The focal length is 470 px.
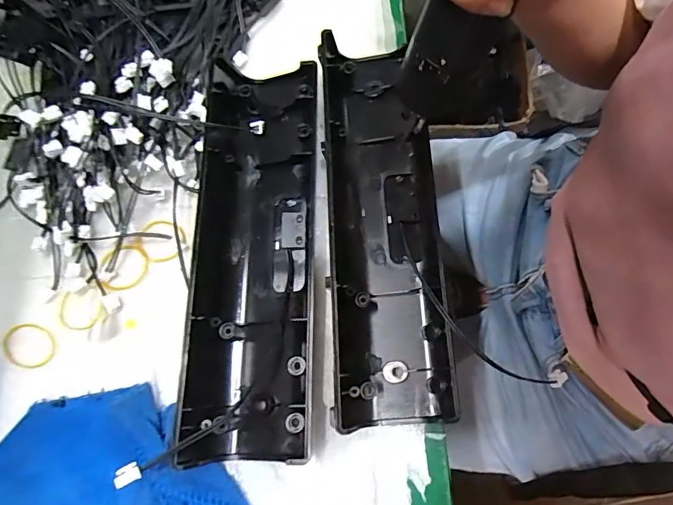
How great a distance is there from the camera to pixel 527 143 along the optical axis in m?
0.521

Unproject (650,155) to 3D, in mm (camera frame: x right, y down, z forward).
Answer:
(163, -50, 227)

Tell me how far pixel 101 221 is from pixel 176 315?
0.083 meters

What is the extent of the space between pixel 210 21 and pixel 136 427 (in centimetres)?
27.3

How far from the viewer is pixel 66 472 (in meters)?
0.281

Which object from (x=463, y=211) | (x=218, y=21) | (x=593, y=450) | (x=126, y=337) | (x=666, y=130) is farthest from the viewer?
(x=463, y=211)

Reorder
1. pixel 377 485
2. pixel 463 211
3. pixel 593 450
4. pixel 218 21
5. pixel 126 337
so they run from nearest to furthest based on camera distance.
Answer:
pixel 377 485 < pixel 126 337 < pixel 218 21 < pixel 593 450 < pixel 463 211

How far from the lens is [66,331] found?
30.8cm

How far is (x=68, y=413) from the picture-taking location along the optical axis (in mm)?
289

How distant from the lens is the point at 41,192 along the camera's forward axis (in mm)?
325

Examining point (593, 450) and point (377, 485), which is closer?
point (377, 485)

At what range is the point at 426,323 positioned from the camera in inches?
11.10

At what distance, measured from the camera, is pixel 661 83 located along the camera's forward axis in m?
0.224

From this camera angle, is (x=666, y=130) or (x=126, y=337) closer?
(x=666, y=130)

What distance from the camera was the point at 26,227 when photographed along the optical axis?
32.9 centimetres

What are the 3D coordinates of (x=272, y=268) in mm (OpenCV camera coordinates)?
(-39, 9, 301)

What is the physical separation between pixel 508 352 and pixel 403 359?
9.23 inches

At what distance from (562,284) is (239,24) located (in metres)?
0.322

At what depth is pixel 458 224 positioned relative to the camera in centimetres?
53.0

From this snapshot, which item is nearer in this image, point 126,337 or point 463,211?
point 126,337

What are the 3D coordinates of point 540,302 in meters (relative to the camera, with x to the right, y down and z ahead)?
(0.187, 0.045, 0.413)

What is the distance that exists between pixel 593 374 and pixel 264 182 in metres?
0.301

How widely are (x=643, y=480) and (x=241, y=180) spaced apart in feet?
1.254
